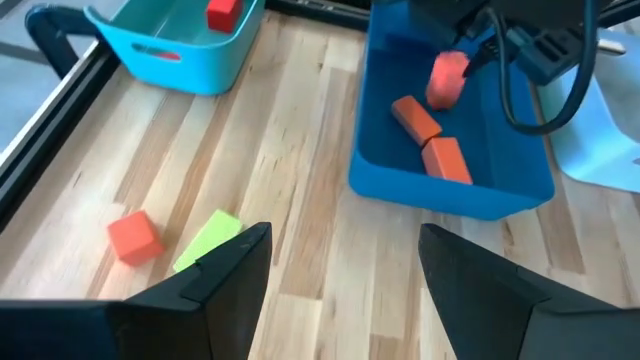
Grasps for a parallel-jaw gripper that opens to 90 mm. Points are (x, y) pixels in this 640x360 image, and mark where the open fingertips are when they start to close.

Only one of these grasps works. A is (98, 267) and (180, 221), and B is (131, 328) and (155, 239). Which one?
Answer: A

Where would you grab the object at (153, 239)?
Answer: [[107, 257], [172, 227]]

